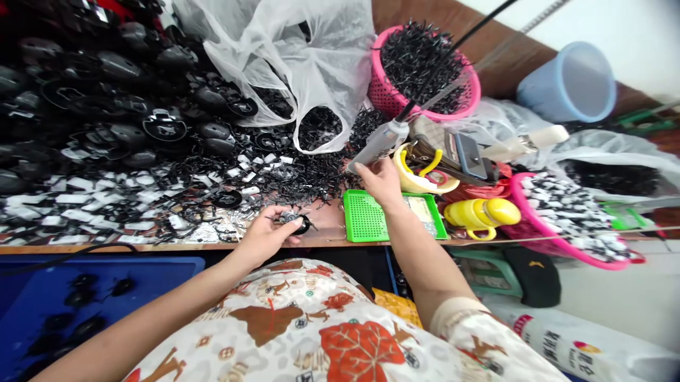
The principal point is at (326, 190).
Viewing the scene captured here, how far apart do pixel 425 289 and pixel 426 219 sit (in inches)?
8.94

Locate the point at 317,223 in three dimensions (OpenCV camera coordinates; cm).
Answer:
(-2.1, 9.7, 37.0)

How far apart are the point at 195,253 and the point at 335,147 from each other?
1.588 ft

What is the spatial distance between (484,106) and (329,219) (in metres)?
0.637

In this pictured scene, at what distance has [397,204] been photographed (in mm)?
285

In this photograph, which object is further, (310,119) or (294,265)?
(310,119)

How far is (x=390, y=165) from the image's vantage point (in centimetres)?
29.3

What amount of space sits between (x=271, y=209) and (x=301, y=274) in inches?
5.88

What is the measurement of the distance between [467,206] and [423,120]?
30.2 centimetres

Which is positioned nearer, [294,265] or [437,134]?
[294,265]

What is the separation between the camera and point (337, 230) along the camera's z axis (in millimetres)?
375

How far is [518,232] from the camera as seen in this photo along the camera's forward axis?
471 mm

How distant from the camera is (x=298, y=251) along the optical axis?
507 mm

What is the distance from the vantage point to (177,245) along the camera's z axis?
275 millimetres

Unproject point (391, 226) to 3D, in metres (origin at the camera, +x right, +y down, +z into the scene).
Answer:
(0.115, 0.088, 0.300)

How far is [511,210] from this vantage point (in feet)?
1.244

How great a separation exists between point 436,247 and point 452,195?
0.299 metres

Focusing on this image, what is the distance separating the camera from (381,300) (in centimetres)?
52.5

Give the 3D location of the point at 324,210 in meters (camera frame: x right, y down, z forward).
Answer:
(-0.007, 0.062, 0.387)

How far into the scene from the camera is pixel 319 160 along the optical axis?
40.5cm
